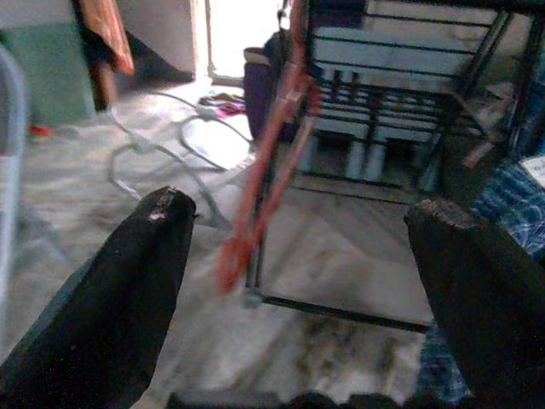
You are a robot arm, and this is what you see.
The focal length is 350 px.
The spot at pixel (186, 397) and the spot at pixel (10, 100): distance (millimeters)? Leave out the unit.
673
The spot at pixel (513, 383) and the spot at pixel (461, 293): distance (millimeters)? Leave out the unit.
20
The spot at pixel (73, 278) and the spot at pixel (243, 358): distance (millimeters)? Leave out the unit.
866
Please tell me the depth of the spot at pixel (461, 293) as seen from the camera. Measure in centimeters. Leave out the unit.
7.7
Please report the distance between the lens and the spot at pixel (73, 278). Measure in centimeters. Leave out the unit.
6.8
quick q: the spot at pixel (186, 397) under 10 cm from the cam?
yes
